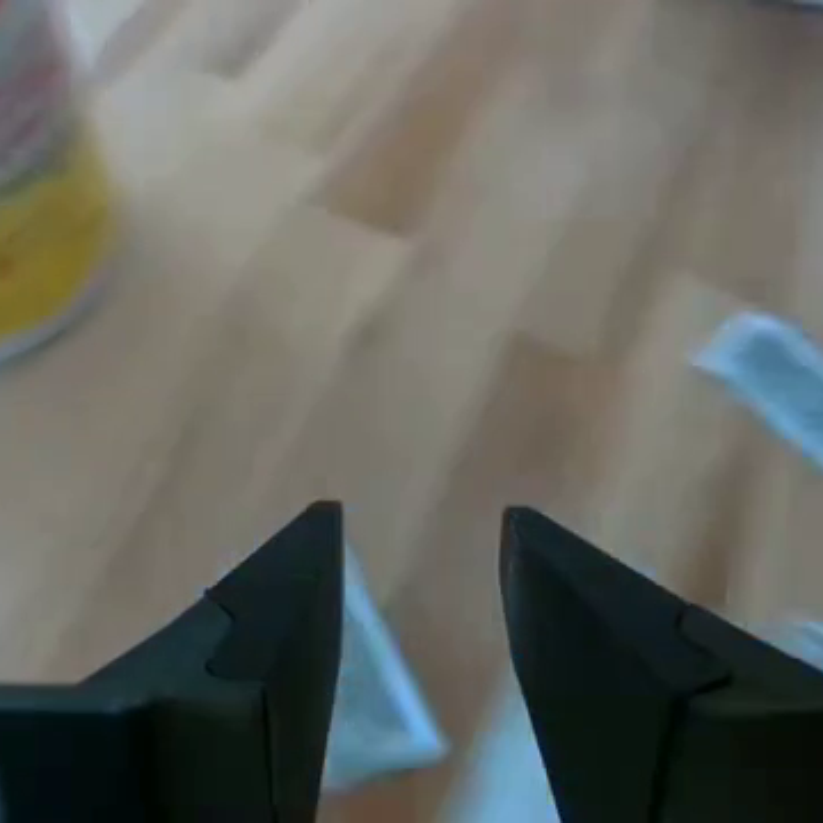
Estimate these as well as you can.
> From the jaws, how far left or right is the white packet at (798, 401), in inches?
5.0 in to the right
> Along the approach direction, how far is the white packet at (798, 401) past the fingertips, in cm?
roughly 12.6 cm
